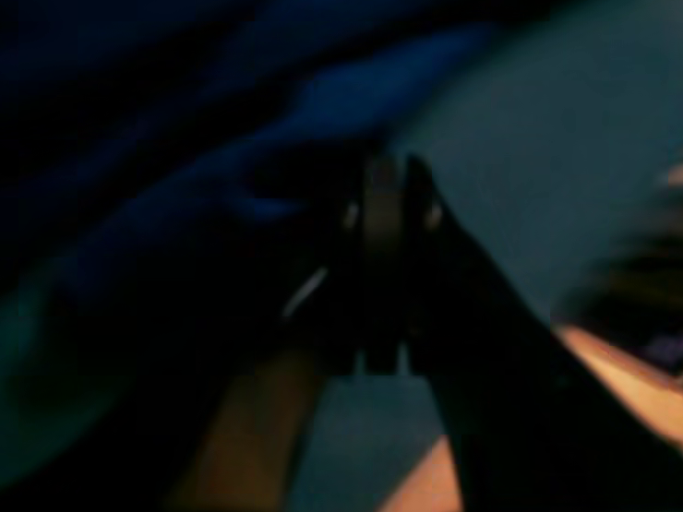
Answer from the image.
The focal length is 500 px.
Compute the depth of the blue fabric located at (106,89) in camera coordinates. [centimetres] Use a full sentence.
The range from the camera to the blue fabric located at (106,89) is 10.0 cm.

From where this photo was taken, how far away is the surface at (67,20)? [centimetres] Use a full sentence.
Seen from the camera, the surface at (67,20) lies at a depth of 9.4 cm.

From the camera, how far is the surface at (617,21)? [centimetres] Use a full sentence.
The surface at (617,21) appears at a camera distance of 13.8 cm.

How far away from the viewer does the surface at (129,224) sit? [centimetres] Use a full sentence.
Seen from the camera, the surface at (129,224) lies at a depth of 11.1 cm.

Please tell me whether the surface at (59,260) or the surface at (413,409) is farther from the camera. Use a full sentence.
Of the two, the surface at (59,260) and the surface at (413,409), the farther is the surface at (413,409).

How far would I have to move to get from the surface at (59,260) to the blue fabric located at (106,89) in a straight line? [centimetres] Use a full sentence.
The Euclidean distance from the surface at (59,260) to the blue fabric located at (106,89) measures 3.7 cm.

